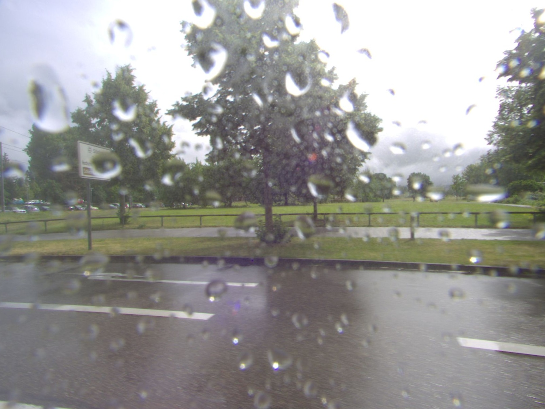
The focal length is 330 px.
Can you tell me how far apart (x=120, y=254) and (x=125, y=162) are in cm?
1261

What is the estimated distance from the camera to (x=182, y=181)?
2139 inches

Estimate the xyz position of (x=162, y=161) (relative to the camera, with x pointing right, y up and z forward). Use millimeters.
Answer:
(-7060, 2657, 21607)

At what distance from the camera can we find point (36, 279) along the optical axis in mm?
6949

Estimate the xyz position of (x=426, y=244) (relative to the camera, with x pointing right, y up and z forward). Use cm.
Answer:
(501, -124, 1081)

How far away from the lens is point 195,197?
5503 cm

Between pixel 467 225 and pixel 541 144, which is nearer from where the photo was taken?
pixel 541 144

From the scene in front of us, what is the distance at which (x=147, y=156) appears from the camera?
24.6 meters

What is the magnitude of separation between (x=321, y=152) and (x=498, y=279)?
6769 millimetres

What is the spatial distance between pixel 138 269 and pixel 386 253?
661 centimetres

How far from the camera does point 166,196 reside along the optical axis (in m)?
54.7

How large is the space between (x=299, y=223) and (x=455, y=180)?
66.5 meters

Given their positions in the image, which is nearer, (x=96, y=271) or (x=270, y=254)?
(x=96, y=271)

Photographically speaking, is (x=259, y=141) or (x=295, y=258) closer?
(x=295, y=258)

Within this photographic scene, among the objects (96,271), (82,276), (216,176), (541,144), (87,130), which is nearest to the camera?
(82,276)

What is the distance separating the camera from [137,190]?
2296cm

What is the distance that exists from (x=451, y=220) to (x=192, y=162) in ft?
153

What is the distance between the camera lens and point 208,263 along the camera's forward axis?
9.03 metres

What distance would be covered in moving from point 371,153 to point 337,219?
4.20m

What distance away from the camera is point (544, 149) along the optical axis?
8.51m

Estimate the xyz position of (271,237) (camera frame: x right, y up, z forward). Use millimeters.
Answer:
(-30, -1060, 11222)

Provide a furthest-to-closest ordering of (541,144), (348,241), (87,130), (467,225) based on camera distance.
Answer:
(87,130)
(467,225)
(348,241)
(541,144)

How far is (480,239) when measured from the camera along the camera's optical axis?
1139 centimetres
